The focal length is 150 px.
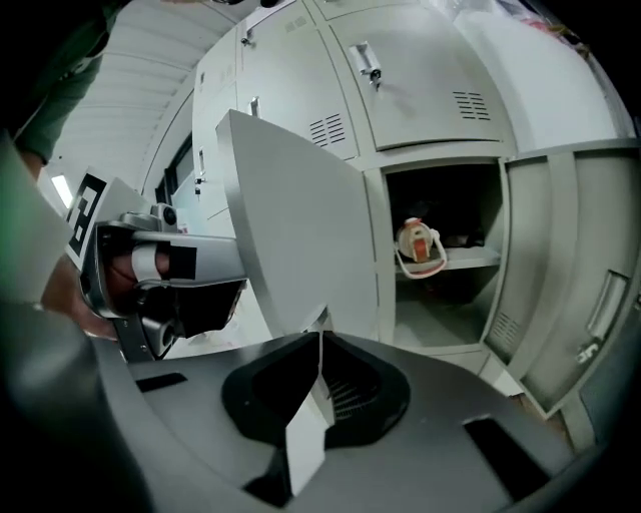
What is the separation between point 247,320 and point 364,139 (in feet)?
2.291

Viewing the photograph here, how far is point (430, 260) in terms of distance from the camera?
0.315 meters

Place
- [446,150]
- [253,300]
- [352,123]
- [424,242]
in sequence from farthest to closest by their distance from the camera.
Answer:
[253,300], [424,242], [352,123], [446,150]

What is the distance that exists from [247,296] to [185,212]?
1472mm

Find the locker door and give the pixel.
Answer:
(300, 220)

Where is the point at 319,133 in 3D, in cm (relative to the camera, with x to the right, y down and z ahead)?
(-0.2, -25.0, 25.7)

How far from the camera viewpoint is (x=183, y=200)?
1.897 meters

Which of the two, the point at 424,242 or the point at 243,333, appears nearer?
the point at 424,242

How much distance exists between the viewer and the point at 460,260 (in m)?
0.275

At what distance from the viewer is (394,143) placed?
210mm

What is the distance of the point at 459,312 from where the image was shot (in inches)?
15.50

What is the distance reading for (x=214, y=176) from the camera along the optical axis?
15.90 inches

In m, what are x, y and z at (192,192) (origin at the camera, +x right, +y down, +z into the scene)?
(-1.868, -0.949, 1.731)

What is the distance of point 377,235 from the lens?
283 millimetres

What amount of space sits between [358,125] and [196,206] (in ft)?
8.046

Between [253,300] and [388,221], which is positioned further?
[253,300]

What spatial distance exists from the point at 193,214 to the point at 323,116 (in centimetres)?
253.0

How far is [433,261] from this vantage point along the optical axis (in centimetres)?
30.5
